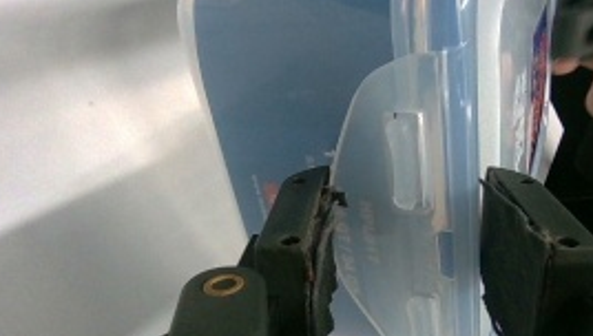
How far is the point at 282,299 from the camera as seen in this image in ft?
0.261

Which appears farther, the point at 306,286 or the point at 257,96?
the point at 257,96

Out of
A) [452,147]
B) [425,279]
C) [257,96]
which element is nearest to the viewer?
[452,147]

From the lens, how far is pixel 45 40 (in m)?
0.145

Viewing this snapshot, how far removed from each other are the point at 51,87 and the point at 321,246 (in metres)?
0.095

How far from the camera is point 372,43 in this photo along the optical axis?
10.3 centimetres

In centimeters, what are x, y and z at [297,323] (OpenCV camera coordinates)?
(0.0, 2.6, 8.0)

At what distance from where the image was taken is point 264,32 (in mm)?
125

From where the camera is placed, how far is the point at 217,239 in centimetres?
15.4

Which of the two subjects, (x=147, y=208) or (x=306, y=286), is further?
(x=147, y=208)

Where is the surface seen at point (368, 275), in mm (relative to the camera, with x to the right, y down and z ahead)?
(20, 30, 132)

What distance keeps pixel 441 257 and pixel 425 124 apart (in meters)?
0.033

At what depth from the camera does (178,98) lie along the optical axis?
0.547 ft

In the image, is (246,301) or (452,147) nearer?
(246,301)

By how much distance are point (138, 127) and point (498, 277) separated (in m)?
0.113

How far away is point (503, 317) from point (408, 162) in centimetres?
3.7

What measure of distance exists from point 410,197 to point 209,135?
85 mm

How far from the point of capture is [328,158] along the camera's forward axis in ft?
0.441

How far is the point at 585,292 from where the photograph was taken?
0.227 feet

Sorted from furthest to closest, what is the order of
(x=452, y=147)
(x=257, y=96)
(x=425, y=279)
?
(x=257, y=96) → (x=425, y=279) → (x=452, y=147)

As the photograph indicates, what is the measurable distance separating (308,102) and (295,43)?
0.016m

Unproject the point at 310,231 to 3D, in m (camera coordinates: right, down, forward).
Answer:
(0.003, 0.011, 0.085)

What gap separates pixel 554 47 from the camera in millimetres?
222
